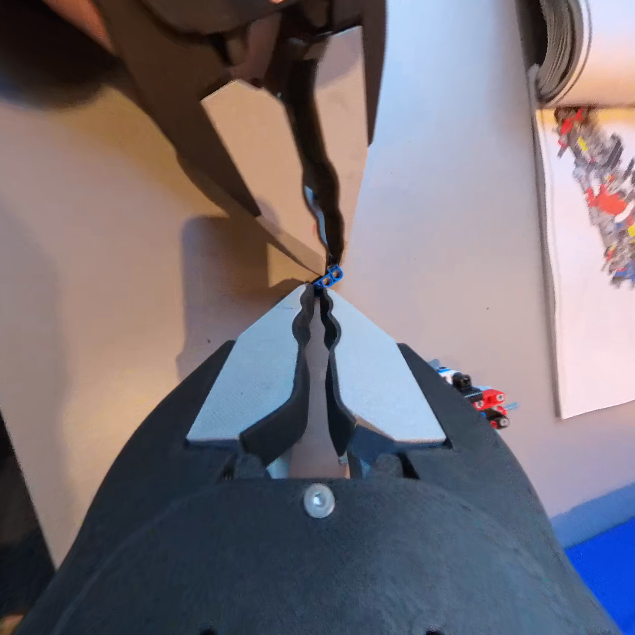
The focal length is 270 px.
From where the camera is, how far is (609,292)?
0.221 m

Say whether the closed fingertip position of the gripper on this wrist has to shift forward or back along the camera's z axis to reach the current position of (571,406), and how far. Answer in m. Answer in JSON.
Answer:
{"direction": "forward", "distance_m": 0.061}

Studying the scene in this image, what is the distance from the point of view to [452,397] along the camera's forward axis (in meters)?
0.075

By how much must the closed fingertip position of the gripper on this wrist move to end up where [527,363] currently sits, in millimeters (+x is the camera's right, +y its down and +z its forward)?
(163, 50, 54)

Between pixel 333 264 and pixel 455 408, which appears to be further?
pixel 333 264

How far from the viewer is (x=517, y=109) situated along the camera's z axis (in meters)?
0.202

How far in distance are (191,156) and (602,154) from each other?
31.0cm

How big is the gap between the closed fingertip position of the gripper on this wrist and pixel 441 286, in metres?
0.096

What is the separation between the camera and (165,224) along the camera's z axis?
14.9 centimetres

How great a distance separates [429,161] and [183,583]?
0.757ft

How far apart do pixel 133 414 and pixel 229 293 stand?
0.274 ft

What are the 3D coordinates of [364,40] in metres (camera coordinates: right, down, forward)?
(0.017, -0.100, 0.096)

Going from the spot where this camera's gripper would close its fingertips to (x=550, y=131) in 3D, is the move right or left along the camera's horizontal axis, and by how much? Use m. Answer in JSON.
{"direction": "right", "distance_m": 0.179}

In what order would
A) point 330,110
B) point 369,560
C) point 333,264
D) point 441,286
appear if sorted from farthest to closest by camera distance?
point 441,286
point 333,264
point 330,110
point 369,560

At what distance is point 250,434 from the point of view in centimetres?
6.5

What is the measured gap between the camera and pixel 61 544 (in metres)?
0.137

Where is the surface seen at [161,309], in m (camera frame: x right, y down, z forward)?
(-0.087, -0.004, 0.149)

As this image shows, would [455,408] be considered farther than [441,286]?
No

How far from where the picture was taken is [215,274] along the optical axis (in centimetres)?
15.5

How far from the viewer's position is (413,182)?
18.4 cm

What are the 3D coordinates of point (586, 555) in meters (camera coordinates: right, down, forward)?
(0.210, 0.185, 0.208)

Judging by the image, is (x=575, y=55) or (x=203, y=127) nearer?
(x=203, y=127)

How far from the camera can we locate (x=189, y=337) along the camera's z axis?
15.2 cm

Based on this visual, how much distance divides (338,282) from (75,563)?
0.152m

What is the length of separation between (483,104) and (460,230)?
9.5 cm

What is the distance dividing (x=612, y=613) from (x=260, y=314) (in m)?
0.287

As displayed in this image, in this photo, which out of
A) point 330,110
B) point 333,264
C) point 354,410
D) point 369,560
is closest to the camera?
point 369,560
